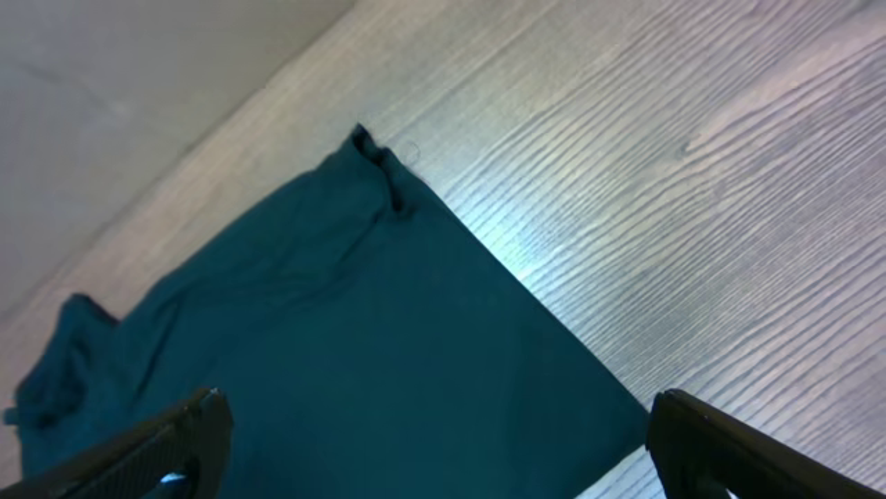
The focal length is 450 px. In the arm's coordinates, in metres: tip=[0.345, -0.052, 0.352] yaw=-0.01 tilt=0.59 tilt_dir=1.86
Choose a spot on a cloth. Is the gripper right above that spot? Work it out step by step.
Cloth: pixel (413, 387)
Where the gripper would land: (510, 330)
Offset right in the image ≈ -0.098 m
Offset up in the image ≈ -0.060 m
Image right, in the arm's axes = (cos(yaw), sin(yaw)) = (cos(-0.01), sin(-0.01)) = (1.000, -0.010)
Image up, in the arm's axes = (-sin(yaw), cos(yaw)) = (0.010, 1.000)
Move = offset right × image right + offset up × image up = -0.098 × (1.000, -0.010) + (-0.060) × (0.010, 1.000) = (-0.099, -0.059) m
Goal = tip + move = (0.345, -0.052) + (-0.099, -0.059) = (0.246, -0.111) m
Distance to move = √((-0.099)² + (-0.059)²) = 0.115 m
Lined up (within 0.02 m)? 0.115 ≥ 0.02, so no
